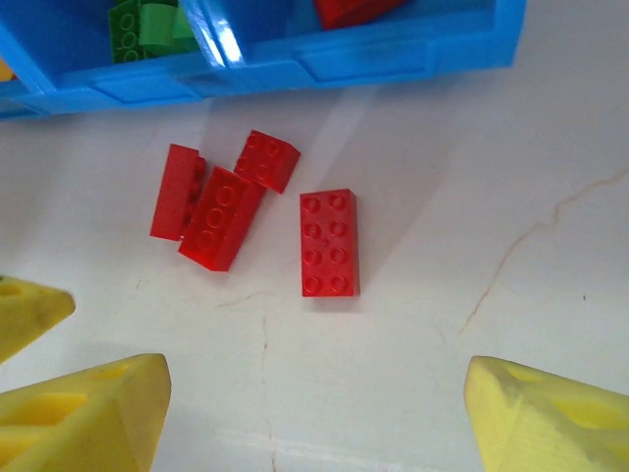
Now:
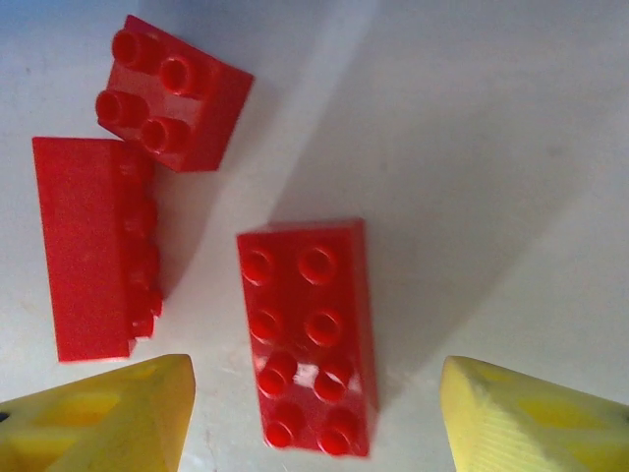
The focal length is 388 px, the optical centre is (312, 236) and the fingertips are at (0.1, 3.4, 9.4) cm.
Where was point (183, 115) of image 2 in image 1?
[272, 165]
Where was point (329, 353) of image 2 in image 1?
[340, 241]
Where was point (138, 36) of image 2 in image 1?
[258, 136]
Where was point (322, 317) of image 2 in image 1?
[337, 224]
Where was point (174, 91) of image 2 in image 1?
[271, 155]
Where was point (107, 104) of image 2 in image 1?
[241, 161]
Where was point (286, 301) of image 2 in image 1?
[321, 218]
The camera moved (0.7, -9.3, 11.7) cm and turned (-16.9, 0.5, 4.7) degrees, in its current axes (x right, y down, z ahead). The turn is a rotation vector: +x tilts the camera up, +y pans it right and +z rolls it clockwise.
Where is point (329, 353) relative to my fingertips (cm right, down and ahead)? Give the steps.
Same point in image 1: (340, 241)
Lens distortion: small
With the camera's turn undone = (340, 241) rotated by (16.9, -0.5, -4.7) degrees = (333, 121)
Shift in y = 121 − 353 = -232 px
Pixels from centre = 121 − 236 = -115 px
Depth = (focal length × move down − pixels from centre × move ahead) / shift = (388 × (-9.3) − (-115) × 11.7) / (-232) = (-3608.4 − (-1345.5)) / (-232) = -2262.9 / (-232) = 9.8 cm
Right of the camera = (x − centre x) × depth / focal length = (329 − 312) × 9.8 / 388 = 0.4 cm
Down from the camera = (y − centre y) × depth / focal length = (353 − 236) × 9.8 / 388 = 3.0 cm
From the fingertips = (right, down, depth) − fingertips = (0.4, 3.0, 9.8) − (0.1, 3.4, 9.4) = (0.3, -0.4, 0.4) cm
Would closing now pinch that exact spot? yes
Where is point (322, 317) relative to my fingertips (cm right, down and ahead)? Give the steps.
Same point in image 1: (337, 224)
Lens distortion: small
With the camera's turn undone = (337, 224) rotated by (16.9, -0.5, -4.7) degrees = (329, 103)
Shift in y = 103 − 317 = -214 px
Pixels from centre = 103 − 236 = -133 px
Depth = (focal length × move down − pixels from centre × move ahead) / shift = (388 × (-9.3) − (-133) × 11.7) / (-214) = (-3608.4 − (-1556.1)) / (-214) = -2052.3 / (-214) = 9.6 cm
Right of the camera = (x − centre x) × depth / focal length = (322 − 312) × 9.6 / 388 = 0.2 cm
Down from the camera = (y − centre y) × depth / focal length = (317 − 236) × 9.6 / 388 = 2.0 cm
From the fingertips = (right, down, depth) − fingertips = (0.2, 2.0, 9.6) − (0.1, 3.4, 9.4) = (0.1, -1.4, 0.2) cm
Would closing now pinch that exact spot? maybe
